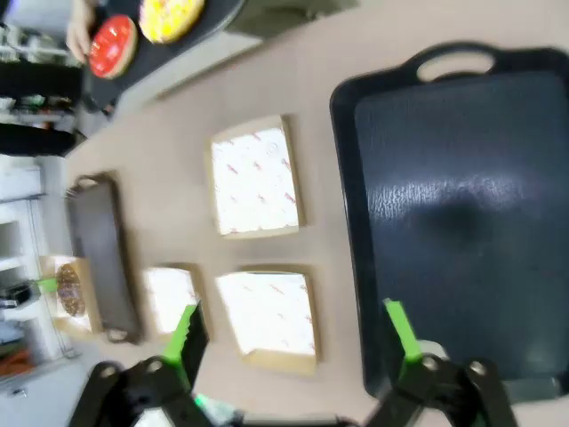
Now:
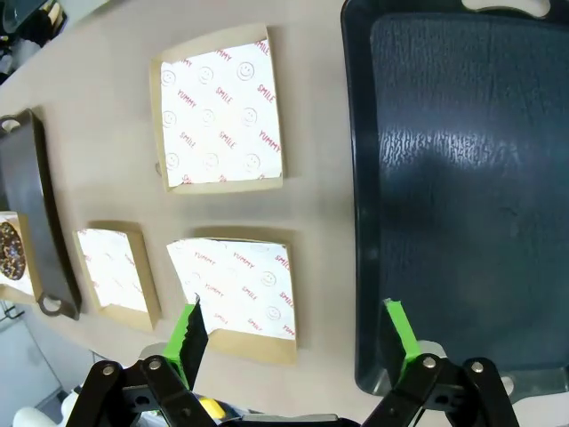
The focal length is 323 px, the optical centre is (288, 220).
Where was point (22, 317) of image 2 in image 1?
[79, 357]
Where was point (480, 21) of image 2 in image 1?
[437, 88]
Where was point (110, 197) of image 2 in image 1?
[175, 244]
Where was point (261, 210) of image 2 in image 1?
[288, 251]
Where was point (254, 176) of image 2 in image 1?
[282, 225]
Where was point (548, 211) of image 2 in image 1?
[511, 234]
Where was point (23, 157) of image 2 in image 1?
[99, 210]
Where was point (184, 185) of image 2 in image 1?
[232, 233]
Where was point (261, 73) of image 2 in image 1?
[283, 150]
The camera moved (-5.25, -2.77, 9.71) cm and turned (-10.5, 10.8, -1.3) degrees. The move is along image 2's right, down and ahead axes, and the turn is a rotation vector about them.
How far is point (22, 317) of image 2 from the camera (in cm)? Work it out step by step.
Match in image 1: (79, 357)
Lens distortion: too large to triangulate
Depth by eye ≈ 268.4 cm
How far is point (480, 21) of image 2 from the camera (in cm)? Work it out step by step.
Match in image 1: (437, 88)
Lens distortion: too large to triangulate
Depth by eye ≈ 19.4 cm
